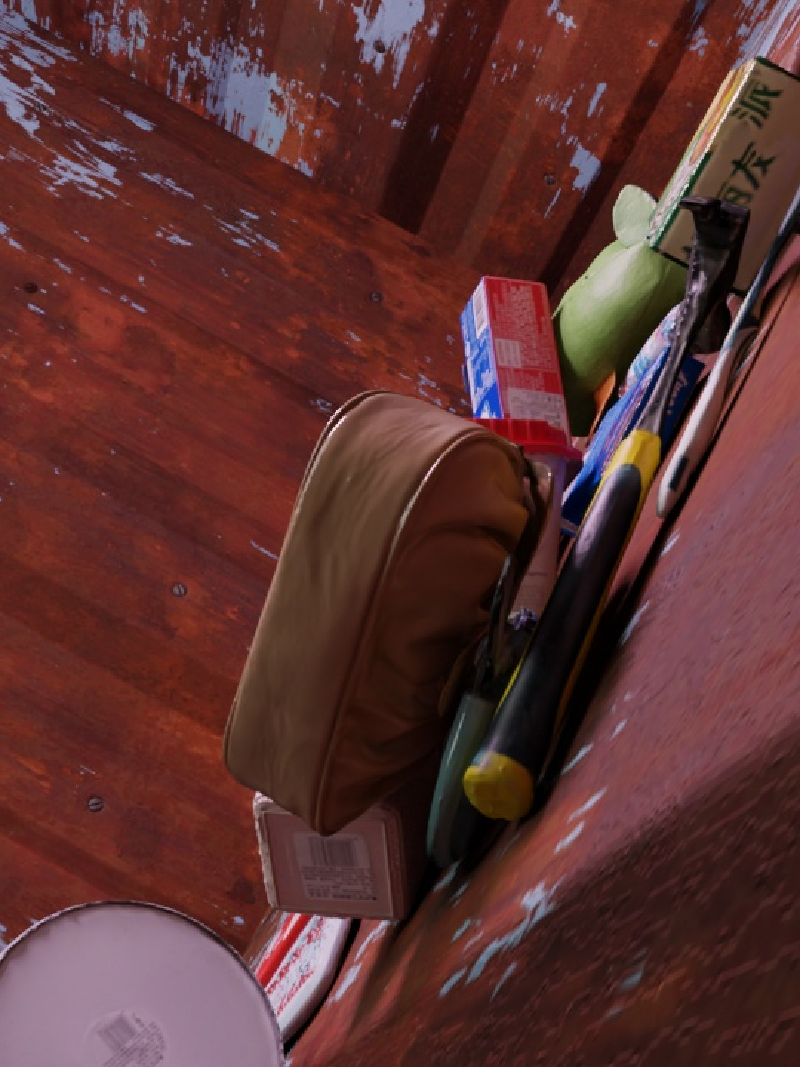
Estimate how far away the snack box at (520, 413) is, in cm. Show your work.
Endpoints: (503, 276), (552, 524)
True span ~ 19.0 cm
Span in the image = sqrt((552 - 503)**2 + (524 - 276)**2) = 253 px
Focal length ~ 1360 px
Depth = focal length * true span / span in the image = 1360 * 19.0 / 253 = 102.1 cm
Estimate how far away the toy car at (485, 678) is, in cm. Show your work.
Endpoints: (521, 608), (448, 767)
True span ~ 9.2 cm
Span in the image = sqrt((521 - 448)**2 + (767 - 608)**2) = 175 px
Depth = focal length * true span / span in the image = 1360 * 9.2 / 175 = 71.5 cm
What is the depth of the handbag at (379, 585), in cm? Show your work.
Endpoints: (466, 417), (308, 829)
True span ~ 20.7 cm
Span in the image = sqrt((466 - 308)**2 + (829 - 417)**2) = 441 px
Depth = focal length * true span / span in the image = 1360 * 20.7 / 441 = 63.8 cm
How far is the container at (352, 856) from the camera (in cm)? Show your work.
Endpoints: (257, 843), (424, 843)
True span ~ 9.1 cm
Span in the image = 424 - 257 = 167 px
Depth = focal length * true span / span in the image = 1360 * 9.1 / 167 = 74.1 cm
